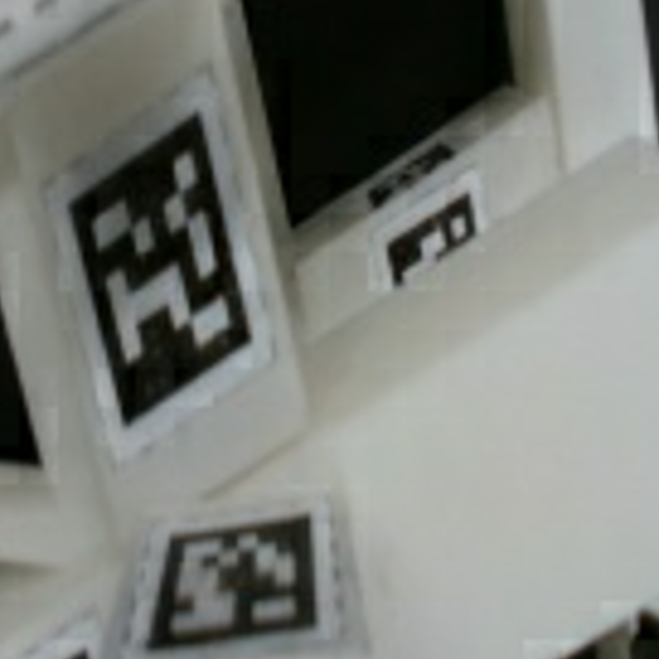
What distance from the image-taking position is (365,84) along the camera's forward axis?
197mm

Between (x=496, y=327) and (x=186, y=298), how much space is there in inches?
1.65

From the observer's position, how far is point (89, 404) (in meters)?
0.103

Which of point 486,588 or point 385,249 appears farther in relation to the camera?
point 385,249

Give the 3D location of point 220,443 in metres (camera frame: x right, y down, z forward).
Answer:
(-0.015, 0.009, 0.105)

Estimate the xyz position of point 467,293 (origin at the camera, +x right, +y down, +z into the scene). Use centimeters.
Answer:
(2.1, -0.3, 11.8)

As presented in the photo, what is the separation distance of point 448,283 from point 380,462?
26 millimetres

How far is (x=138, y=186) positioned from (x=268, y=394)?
24 mm

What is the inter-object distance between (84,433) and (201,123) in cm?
3.3

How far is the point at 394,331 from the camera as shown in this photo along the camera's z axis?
0.391 ft

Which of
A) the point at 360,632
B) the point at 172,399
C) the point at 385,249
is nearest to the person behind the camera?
the point at 360,632

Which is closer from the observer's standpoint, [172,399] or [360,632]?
[360,632]

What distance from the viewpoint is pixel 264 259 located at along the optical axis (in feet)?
0.334

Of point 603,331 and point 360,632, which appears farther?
point 603,331

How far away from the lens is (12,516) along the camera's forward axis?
0.112 m

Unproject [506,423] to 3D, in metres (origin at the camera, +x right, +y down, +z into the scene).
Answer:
(0.024, 0.007, 0.107)

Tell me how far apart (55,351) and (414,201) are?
0.294 ft

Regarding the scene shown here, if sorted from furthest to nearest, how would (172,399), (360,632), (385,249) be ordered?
(385,249), (172,399), (360,632)

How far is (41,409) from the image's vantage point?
111mm

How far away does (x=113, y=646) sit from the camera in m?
0.081

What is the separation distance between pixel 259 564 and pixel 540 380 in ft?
0.135

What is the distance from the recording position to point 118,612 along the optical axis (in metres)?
0.086

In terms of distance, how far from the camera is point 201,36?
9.7 centimetres
